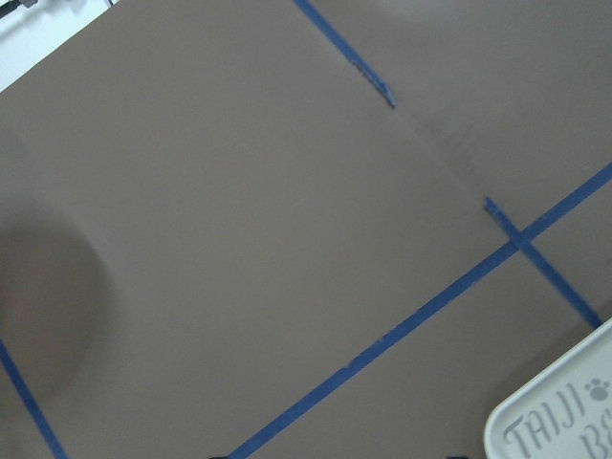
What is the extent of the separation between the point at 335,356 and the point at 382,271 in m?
0.076

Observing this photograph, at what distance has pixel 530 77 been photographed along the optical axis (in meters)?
0.361

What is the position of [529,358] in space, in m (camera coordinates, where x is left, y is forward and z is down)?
(-0.165, 0.328, 0.093)

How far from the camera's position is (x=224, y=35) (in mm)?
403

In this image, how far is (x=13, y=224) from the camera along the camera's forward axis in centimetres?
40.0

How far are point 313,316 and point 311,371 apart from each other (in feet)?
0.139

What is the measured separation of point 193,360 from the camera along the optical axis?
0.360m

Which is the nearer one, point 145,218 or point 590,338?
point 590,338

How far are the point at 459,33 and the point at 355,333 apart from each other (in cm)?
26.4

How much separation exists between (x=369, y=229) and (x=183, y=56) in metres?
0.232

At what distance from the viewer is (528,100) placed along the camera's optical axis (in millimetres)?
358

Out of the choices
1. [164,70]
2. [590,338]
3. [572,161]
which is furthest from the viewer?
[164,70]

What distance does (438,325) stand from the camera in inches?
13.38

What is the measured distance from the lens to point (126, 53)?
413 millimetres

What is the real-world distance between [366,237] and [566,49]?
0.224m

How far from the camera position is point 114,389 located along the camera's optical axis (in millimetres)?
364

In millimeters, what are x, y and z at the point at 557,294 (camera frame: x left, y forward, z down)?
(-188, 333, 46)

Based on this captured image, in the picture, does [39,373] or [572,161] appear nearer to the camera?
[572,161]

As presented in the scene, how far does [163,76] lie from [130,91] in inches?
1.31

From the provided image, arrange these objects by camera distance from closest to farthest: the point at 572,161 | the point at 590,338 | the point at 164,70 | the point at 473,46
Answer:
the point at 590,338, the point at 572,161, the point at 473,46, the point at 164,70

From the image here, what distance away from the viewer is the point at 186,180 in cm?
38.6

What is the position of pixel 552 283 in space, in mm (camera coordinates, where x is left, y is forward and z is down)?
(-185, 334, 39)
